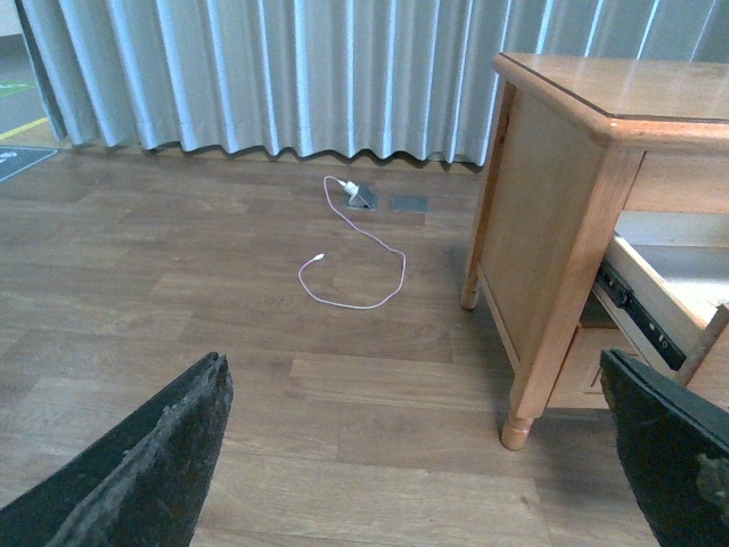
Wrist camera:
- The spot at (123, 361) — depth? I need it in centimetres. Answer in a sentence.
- The distance between the lens and the spot at (123, 361) is 86 centimeters.
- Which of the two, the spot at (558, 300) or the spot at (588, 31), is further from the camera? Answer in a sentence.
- Measured from the camera, the farther of the spot at (558, 300) and the spot at (588, 31) is the spot at (588, 31).
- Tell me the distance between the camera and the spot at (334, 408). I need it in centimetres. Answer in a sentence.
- In camera coordinates, the spot at (334, 408) has a depth of 78 centimeters.
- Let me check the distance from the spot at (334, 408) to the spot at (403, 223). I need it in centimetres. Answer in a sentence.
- The actual distance between the spot at (334, 408) and the spot at (403, 223) is close to 74 centimeters.
